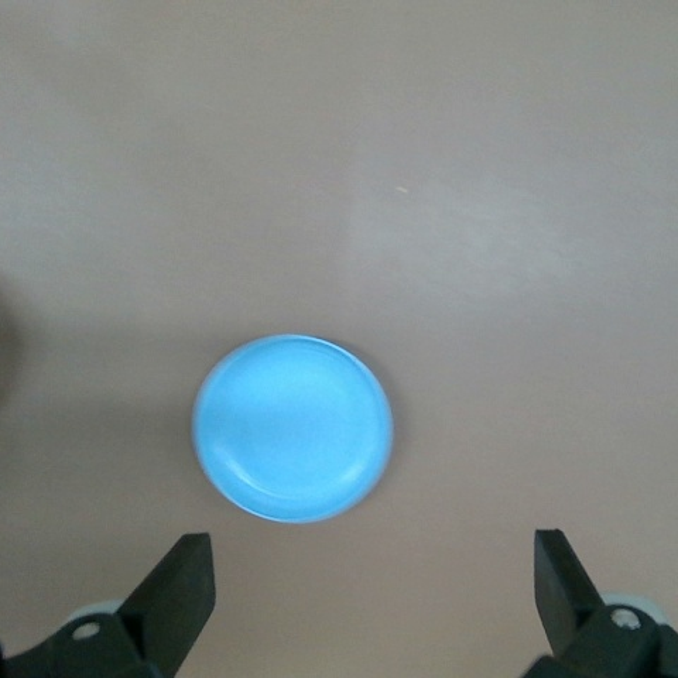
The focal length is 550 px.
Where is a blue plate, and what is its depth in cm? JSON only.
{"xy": [291, 415], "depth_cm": 57.6}
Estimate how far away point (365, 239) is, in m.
0.57
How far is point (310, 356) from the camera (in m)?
0.57
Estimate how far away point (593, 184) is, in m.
0.58
